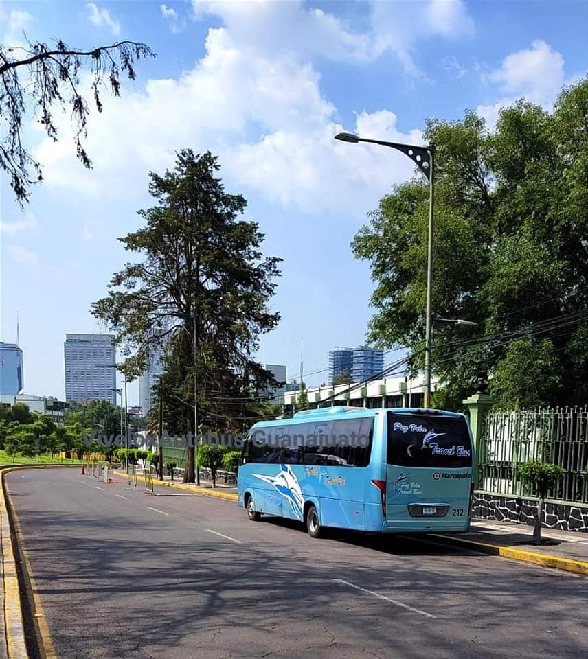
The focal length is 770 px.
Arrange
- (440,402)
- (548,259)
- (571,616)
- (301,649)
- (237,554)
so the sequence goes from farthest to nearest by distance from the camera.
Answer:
(440,402)
(548,259)
(237,554)
(571,616)
(301,649)

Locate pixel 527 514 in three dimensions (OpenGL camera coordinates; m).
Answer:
(5.54, -4.40, -18.27)

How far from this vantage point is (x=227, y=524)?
20.1 m

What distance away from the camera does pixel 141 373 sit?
4503 cm

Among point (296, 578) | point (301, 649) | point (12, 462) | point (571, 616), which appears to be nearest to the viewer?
point (301, 649)

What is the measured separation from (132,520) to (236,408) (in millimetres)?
23762

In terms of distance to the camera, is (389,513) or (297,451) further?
(297,451)

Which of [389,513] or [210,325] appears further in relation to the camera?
[210,325]

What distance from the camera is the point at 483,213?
31.6 meters

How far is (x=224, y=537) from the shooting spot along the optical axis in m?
16.7

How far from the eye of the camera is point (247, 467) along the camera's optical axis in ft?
74.2

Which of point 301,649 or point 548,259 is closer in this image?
point 301,649

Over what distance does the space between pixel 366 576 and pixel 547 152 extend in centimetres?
2160

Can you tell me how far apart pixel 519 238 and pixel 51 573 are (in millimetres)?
20664

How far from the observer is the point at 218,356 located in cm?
4397

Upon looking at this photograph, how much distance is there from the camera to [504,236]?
28.1 m

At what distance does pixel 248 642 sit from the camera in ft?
24.0

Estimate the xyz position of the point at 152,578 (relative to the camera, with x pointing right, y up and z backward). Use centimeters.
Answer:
(-200, -351, -1084)

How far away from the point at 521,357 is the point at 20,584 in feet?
64.6

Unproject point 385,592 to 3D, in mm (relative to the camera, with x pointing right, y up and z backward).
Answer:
(1194, -3446, -10078)

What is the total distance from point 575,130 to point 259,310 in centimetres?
2140

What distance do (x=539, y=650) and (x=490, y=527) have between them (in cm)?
1090

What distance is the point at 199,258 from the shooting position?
4416 centimetres
